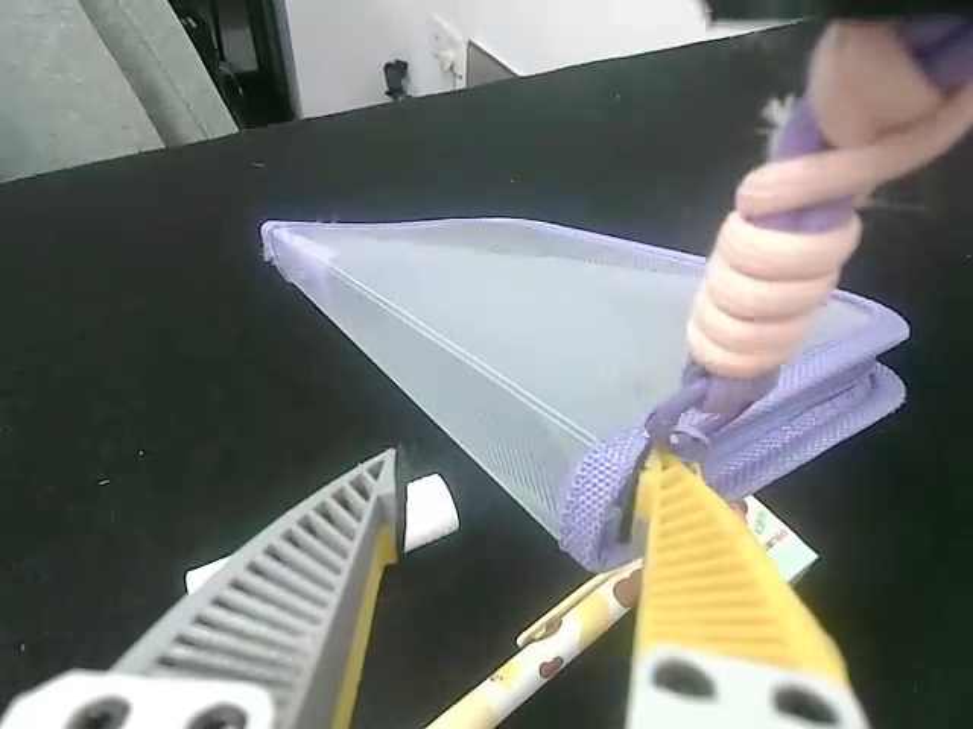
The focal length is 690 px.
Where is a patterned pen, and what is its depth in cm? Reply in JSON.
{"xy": [548, 653], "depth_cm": 20.6}
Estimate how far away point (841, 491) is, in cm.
25.4
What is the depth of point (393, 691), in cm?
20.3
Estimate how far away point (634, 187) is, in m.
0.397
